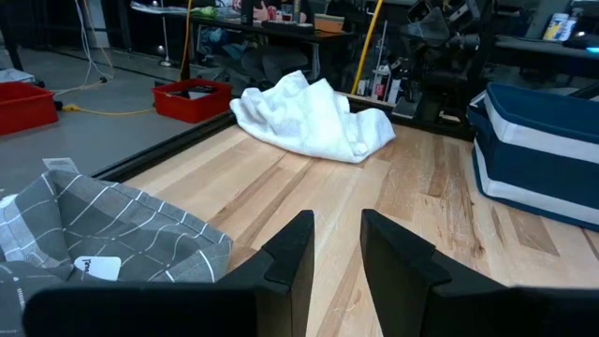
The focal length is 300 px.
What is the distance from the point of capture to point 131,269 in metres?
0.272

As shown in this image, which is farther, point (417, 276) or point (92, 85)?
point (92, 85)

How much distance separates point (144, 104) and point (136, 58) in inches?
82.55

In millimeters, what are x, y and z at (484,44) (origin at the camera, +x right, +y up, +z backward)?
(609, 423, -1003)

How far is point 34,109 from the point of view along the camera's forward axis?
7.175ft

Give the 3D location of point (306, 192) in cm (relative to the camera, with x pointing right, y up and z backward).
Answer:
(0.6, -3.1, -43.2)

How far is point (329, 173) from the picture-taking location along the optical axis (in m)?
0.486

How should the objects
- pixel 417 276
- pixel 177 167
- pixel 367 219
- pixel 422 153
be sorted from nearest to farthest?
pixel 417 276 → pixel 367 219 → pixel 177 167 → pixel 422 153

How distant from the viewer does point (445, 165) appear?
56.1 centimetres

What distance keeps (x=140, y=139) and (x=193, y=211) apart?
84.87 inches

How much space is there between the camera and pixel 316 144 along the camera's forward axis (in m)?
0.520

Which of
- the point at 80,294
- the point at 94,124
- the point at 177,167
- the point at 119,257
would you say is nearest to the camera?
the point at 80,294

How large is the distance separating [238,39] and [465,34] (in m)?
3.372

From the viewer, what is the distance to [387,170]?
0.516 metres

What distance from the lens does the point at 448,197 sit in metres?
0.459

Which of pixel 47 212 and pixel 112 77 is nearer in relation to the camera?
pixel 47 212

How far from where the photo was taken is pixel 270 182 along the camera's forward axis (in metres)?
0.444

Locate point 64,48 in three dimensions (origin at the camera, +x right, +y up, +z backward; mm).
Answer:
(-3288, 1693, -4128)

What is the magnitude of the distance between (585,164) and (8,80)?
349.3 cm

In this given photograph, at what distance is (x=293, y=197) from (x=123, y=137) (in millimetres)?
2265

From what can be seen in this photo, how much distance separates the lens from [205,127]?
0.564 meters

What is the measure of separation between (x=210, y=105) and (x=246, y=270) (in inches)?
112.39

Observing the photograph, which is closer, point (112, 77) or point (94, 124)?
point (94, 124)
